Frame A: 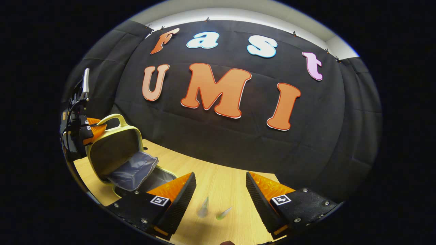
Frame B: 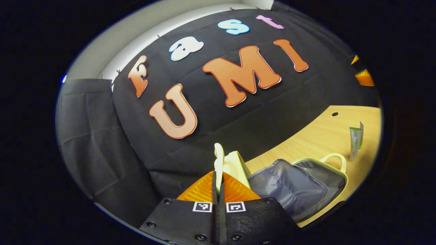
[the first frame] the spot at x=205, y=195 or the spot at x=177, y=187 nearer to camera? the spot at x=177, y=187
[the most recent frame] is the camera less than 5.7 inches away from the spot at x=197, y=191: yes
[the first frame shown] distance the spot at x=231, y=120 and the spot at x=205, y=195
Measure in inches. 17.8 inches
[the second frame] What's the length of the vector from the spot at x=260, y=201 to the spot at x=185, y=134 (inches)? 25.1 inches
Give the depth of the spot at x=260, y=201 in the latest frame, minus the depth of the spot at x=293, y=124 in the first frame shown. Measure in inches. -18.5 inches
